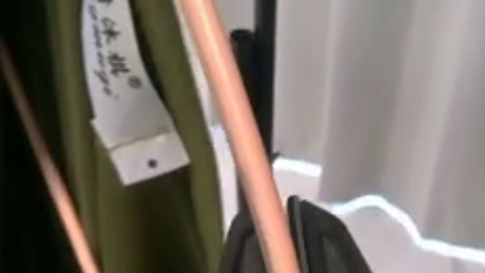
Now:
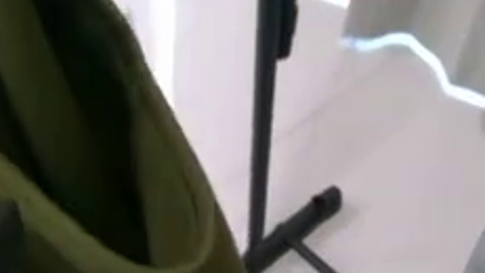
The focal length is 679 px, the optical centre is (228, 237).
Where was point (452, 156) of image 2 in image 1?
out of view
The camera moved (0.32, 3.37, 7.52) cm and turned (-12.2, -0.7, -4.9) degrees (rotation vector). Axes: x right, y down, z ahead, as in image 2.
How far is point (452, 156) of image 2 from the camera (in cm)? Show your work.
In image 1: out of view, so can't triangulate
Estimated depth ~ 128.5 cm
